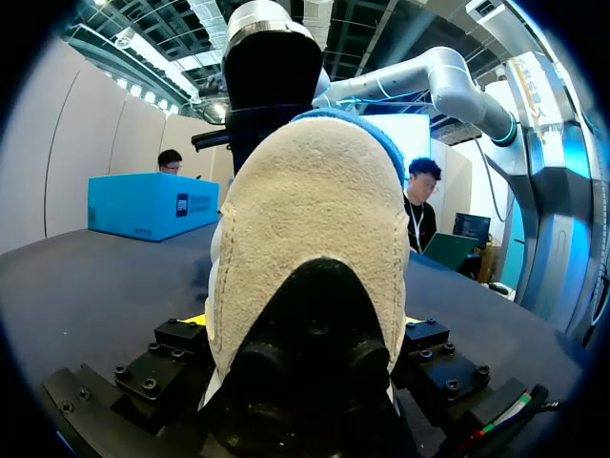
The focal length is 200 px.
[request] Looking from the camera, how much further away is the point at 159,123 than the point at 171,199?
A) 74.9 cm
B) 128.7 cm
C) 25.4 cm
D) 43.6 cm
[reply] B
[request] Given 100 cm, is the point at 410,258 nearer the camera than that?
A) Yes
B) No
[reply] A
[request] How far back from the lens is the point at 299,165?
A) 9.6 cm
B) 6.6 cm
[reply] B
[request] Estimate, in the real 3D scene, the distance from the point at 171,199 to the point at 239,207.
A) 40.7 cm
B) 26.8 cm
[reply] A
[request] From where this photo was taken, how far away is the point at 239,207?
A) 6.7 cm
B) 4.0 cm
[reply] A
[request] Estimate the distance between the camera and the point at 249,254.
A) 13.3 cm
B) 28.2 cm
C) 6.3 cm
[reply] C
